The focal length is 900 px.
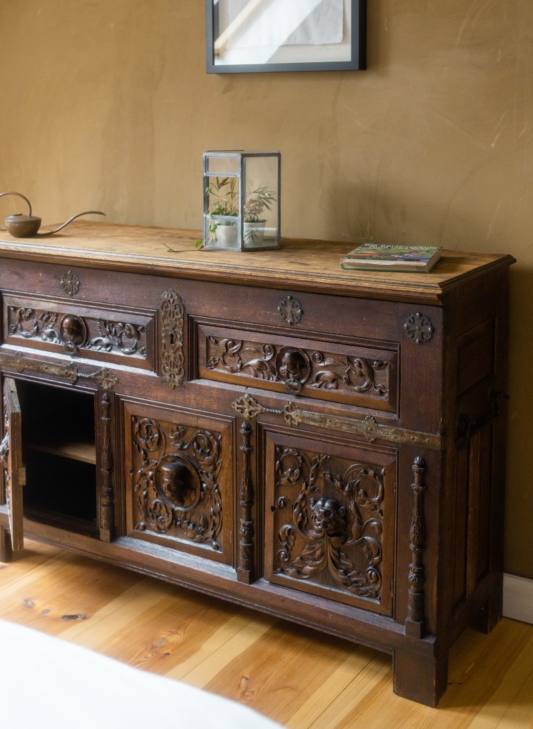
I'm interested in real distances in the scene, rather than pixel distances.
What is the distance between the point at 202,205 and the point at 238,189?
1.43ft

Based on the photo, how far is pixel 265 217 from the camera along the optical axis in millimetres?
2356

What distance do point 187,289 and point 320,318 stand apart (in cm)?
37

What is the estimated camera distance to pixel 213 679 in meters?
2.20

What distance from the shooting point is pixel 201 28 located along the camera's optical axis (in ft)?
8.64

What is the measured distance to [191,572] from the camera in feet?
7.87

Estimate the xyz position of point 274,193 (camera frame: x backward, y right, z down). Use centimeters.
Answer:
(-242, 2, -46)

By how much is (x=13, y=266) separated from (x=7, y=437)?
482 mm

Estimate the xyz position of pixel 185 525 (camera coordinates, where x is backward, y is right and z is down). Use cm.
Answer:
(-241, -22, 43)

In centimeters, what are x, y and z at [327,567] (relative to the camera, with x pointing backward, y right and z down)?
(-221, 15, 49)

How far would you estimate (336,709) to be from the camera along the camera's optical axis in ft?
6.86

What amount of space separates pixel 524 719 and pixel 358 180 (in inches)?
55.0

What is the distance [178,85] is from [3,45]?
76cm

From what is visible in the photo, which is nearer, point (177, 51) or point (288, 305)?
point (288, 305)

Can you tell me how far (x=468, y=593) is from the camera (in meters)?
2.26

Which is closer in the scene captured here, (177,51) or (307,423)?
(307,423)

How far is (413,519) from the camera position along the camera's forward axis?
2051 millimetres

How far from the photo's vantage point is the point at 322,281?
6.58 ft

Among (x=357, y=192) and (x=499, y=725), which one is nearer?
(x=499, y=725)

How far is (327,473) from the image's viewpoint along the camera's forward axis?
2.16 m

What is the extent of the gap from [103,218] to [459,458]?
1482 millimetres
